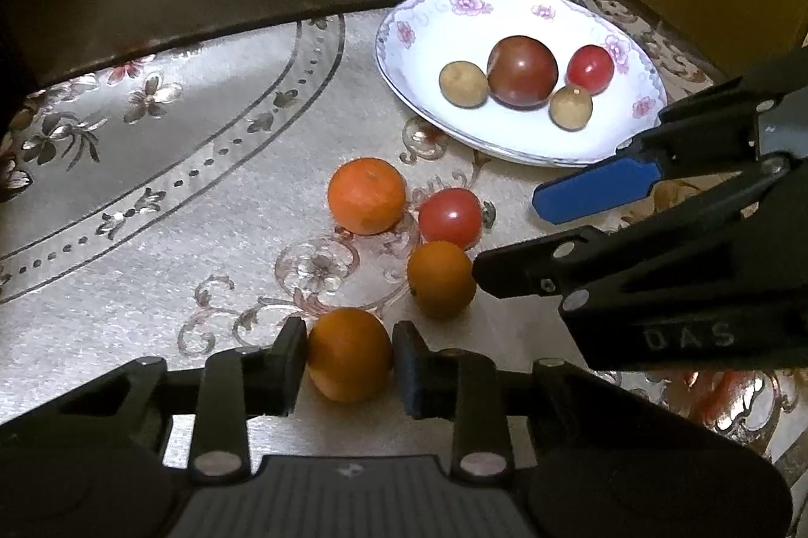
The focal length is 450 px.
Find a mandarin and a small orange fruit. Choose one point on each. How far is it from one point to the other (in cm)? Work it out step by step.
Mandarin: at (367, 195), depth: about 19.5 cm
Small orange fruit: at (348, 361), depth: about 14.0 cm
Gap across the image: about 5.7 cm
Depth gap = 19.5 - 14.0 = 5.5 cm
Distance = sqrt(gap across the image^2 + depth gap^2) = sqrt(5.7^2 + 5.5^2) = 7.9 cm
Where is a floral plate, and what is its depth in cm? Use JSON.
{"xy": [406, 59], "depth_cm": 26.3}
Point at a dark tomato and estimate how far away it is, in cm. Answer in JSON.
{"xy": [520, 71], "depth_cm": 22.4}
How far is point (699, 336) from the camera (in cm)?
6.4
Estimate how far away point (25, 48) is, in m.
0.259
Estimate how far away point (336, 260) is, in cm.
20.4
